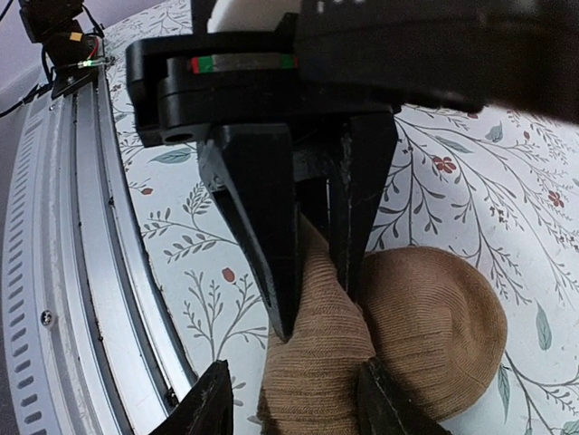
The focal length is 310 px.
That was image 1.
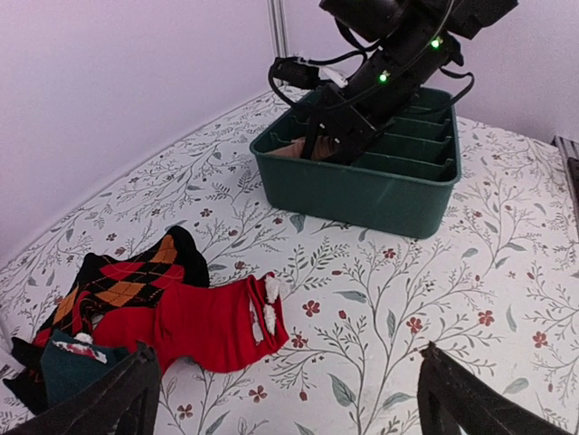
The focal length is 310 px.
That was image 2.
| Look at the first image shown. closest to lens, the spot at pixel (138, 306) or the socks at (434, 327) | the socks at (434, 327) |
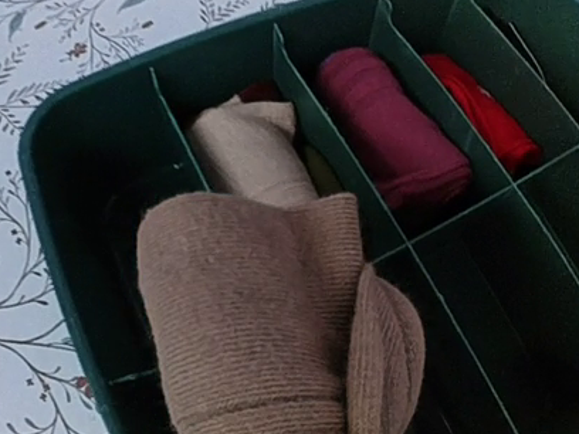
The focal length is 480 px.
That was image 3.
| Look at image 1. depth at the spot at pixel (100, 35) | 378 millimeters |
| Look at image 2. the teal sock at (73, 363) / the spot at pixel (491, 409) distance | 285 millimeters |
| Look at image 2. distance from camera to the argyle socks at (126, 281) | 302 millimeters |
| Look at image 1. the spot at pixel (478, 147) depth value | 185 millimeters |
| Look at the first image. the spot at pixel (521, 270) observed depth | 135 millimeters |
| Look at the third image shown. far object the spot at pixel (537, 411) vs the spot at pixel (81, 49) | the spot at pixel (81, 49) |
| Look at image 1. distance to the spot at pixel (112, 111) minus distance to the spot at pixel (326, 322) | 165 millimeters |
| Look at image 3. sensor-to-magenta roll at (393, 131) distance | 210 millimeters |
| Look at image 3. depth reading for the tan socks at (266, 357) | 75 millimeters |
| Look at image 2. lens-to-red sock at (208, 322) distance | 259 millimeters |
